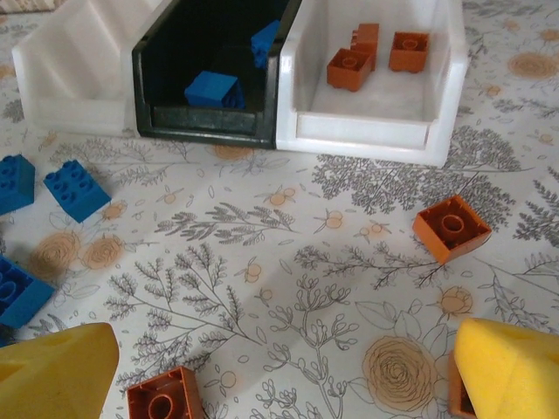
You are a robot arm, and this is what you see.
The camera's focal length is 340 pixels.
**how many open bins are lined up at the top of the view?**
There are three bins.

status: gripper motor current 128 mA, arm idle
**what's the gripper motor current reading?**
128 mA

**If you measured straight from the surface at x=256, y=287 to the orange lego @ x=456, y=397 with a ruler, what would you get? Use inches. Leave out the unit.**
5.0

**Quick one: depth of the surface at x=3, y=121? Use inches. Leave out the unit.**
14.6

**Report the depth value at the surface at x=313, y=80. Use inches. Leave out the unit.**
12.0

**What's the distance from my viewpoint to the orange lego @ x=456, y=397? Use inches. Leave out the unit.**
6.5

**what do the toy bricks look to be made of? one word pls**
Plastic

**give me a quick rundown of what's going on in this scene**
Blue and orange toy bricks are scattered on a floral-patterned surface, with open bins along the top. Some blue bricks are in the black bin and some orange ones are in a white bin. Two yellow gripper fingers show at the bottom corners.

